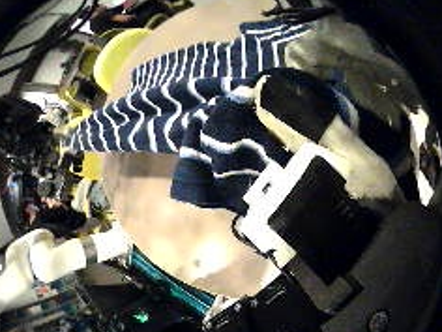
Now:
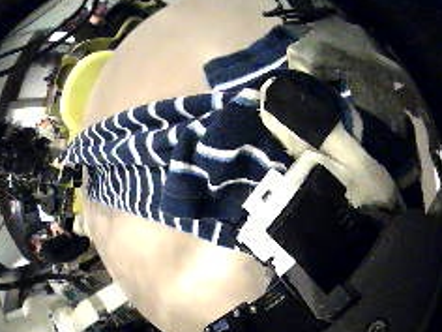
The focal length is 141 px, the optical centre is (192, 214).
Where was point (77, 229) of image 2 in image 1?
[75, 205]
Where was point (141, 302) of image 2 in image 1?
[145, 231]
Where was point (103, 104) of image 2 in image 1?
[145, 54]
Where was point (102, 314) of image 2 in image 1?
[91, 259]
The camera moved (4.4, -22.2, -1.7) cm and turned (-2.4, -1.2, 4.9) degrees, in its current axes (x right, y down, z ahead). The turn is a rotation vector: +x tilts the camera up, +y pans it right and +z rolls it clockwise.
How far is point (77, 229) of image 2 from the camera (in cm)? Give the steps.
Same point in image 1: (75, 205)
Lens distortion: too large to triangulate
Estimated depth ≈ 130.1 cm
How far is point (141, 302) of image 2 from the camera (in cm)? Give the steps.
Same point in image 1: (145, 231)
Lens distortion: too large to triangulate
Estimated depth ≈ 35.9 cm
